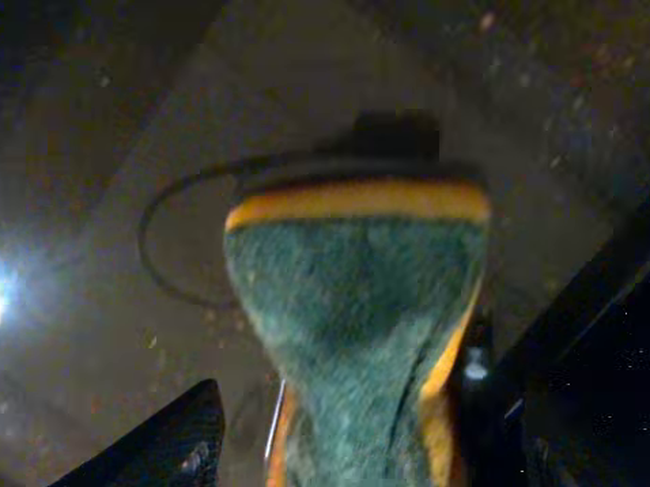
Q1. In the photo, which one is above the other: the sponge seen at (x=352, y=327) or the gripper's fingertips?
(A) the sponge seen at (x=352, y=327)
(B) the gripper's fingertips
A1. A

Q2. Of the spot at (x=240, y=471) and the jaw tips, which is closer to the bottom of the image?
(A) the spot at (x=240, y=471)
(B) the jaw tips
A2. A

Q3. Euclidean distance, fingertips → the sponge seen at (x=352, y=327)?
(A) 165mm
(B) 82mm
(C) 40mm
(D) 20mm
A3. D

